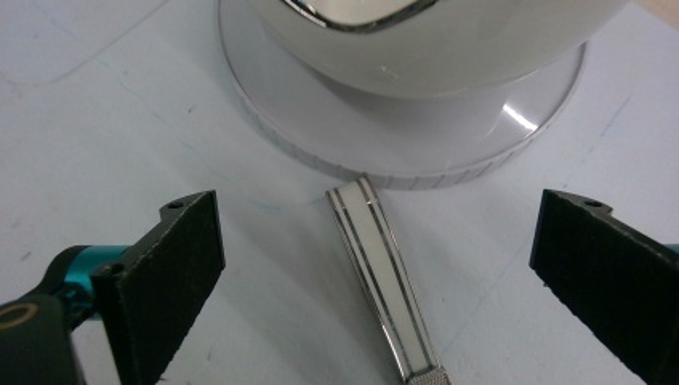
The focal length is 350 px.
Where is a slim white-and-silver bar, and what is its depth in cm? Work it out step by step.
Location: (380, 273)
Edge pixels: (368, 294), (407, 279)
Apparent size = √((407 - 368)² + (294 - 279)²) = 42 px
True size ≈ 1.5 cm
Depth = focal length · true size / apparent size = 350 · 1.5 / 42 = 12.5 cm
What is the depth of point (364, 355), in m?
0.133
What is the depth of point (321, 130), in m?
0.142
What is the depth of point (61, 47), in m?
0.166
